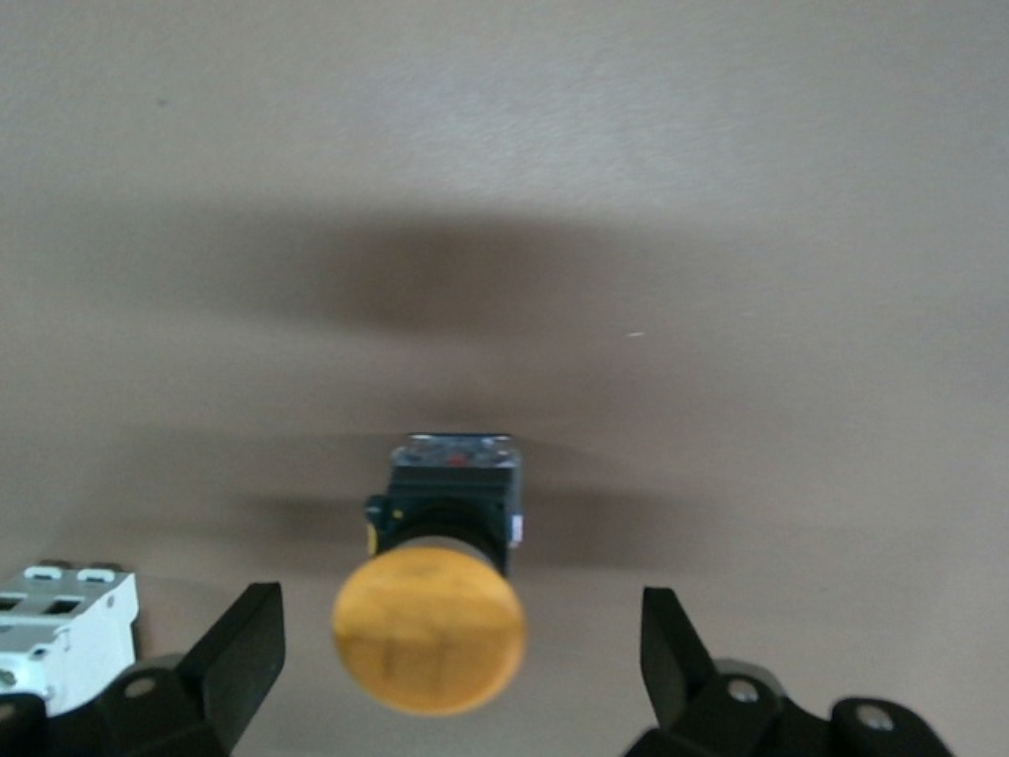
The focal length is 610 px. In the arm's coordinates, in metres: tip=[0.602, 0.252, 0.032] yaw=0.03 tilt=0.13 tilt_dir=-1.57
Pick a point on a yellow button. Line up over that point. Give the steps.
Yellow button: at (428, 626)
Going straight down, the gripper lands at: (468, 603)
Gap right in the picture ≈ -0.005 m
Gap up in the picture ≈ 0.022 m, ignoring height (the point only appears below the landing spot because of the viewpoint)
Picture right, in the arm's axes = (cos(yaw), sin(yaw)) = (cos(0.03), sin(0.03)) = (1.000, 0.030)
Picture up, in the arm's axes = (-sin(yaw), cos(yaw)) = (-0.030, 1.000)
Move = gap right × picture right + gap up × picture up = -0.005 × (1.000, 0.030) + 0.022 × (-0.030, 1.000) = (-0.006, 0.022) m
New position = tip + move = (0.602, 0.252) + (-0.006, 0.022) = (0.596, 0.274) m
Length of the move = √((-0.006)² + 0.022²) = 0.023 m
Lined up before the move (within 0.02 m)? 0.023 ≥ 0.02, so no
